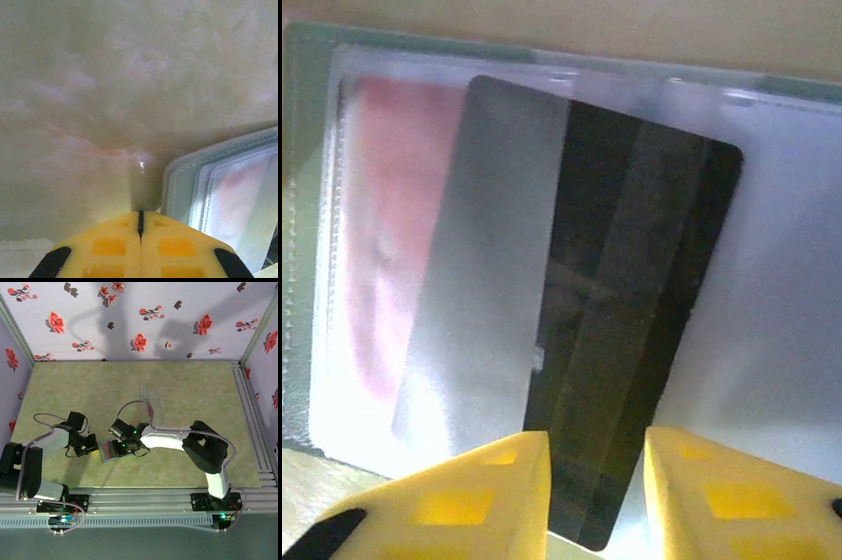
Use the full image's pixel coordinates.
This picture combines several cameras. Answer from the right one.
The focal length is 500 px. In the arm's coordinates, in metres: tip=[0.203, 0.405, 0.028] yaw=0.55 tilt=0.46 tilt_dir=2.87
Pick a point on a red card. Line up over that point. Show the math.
Red card: pixel (389, 208)
Where the gripper would land: (615, 423)
Offset right in the image: about -0.052 m
Offset up in the image: about 0.047 m
Image right, in the arm's axes = (cos(yaw), sin(yaw)) = (cos(0.55), sin(0.55)) = (0.853, 0.523)
Image up, in the arm's axes = (-sin(yaw), cos(yaw)) = (-0.523, 0.853)
Move = offset right * image right + offset up * image up = -0.052 * (0.853, 0.523) + 0.047 * (-0.523, 0.853) = (-0.069, 0.013) m
Target = tip + move = (0.203, 0.405) + (-0.069, 0.013) = (0.134, 0.418) m
Distance to move = sqrt((-0.069)^2 + 0.013^2) = 0.070 m
Lined up already (within 0.02 m)? 0.070 >= 0.02, so no
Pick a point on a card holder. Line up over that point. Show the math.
Card holder: pixel (298, 221)
Where the gripper would land: (615, 423)
Offset right in the image: about -0.078 m
Offset up in the image: about 0.044 m
Image right, in the arm's axes = (cos(yaw), sin(yaw)) = (cos(0.55), sin(0.55)) = (0.853, 0.523)
Image up, in the arm's axes = (-sin(yaw), cos(yaw)) = (-0.523, 0.853)
Move = offset right * image right + offset up * image up = -0.078 * (0.853, 0.523) + 0.044 * (-0.523, 0.853) = (-0.090, -0.003) m
Target = tip + move = (0.203, 0.405) + (-0.090, -0.003) = (0.113, 0.402) m
Distance to move = sqrt((-0.090)^2 + (-0.003)^2) = 0.090 m
Lined up already (within 0.02 m)? 0.090 >= 0.02, so no
